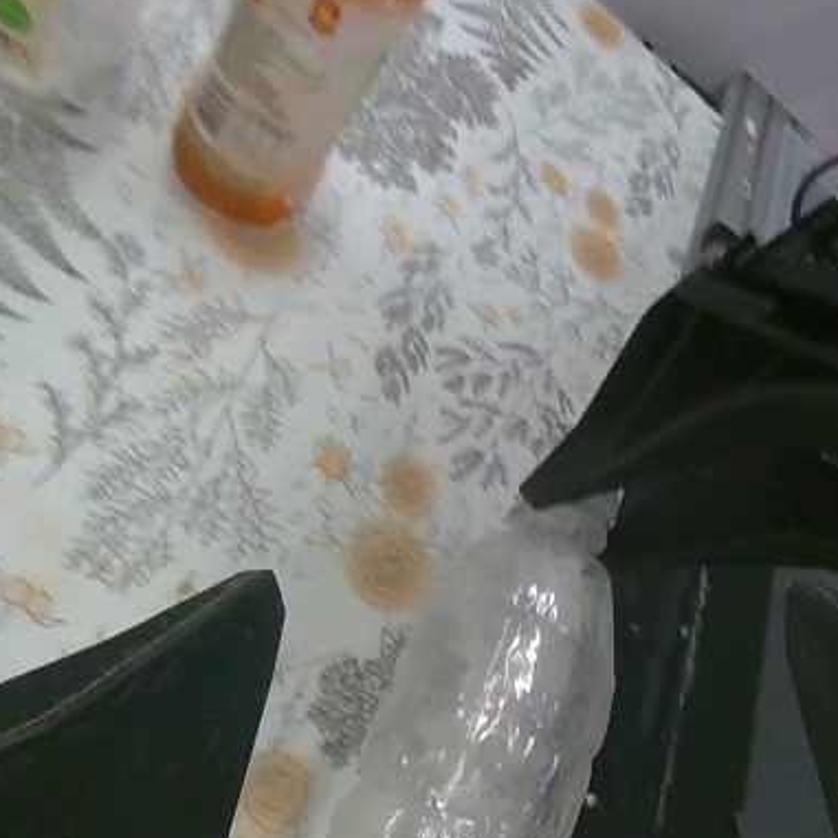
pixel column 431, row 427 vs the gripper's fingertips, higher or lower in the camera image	higher
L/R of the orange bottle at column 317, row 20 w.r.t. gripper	left
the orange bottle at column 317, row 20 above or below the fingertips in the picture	above
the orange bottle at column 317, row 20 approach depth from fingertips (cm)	23.5
